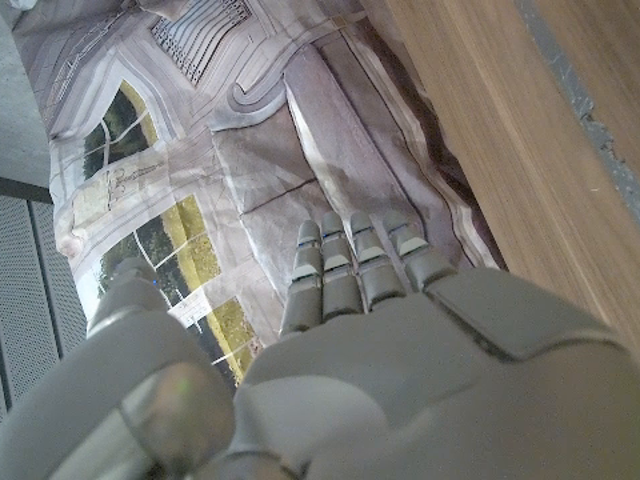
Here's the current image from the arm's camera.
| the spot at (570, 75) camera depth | 22.5 cm |
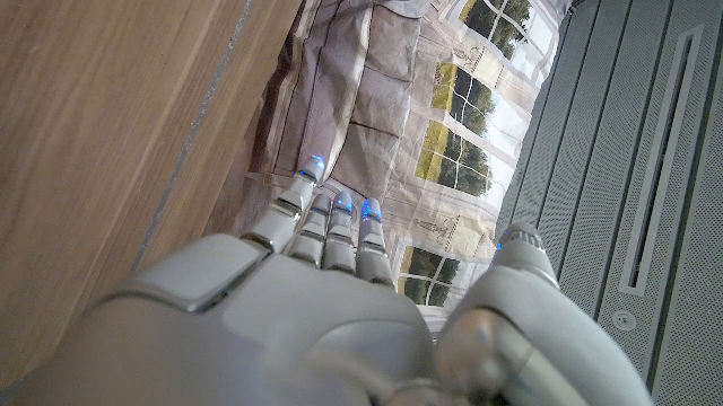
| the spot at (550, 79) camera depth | 184.6 cm |
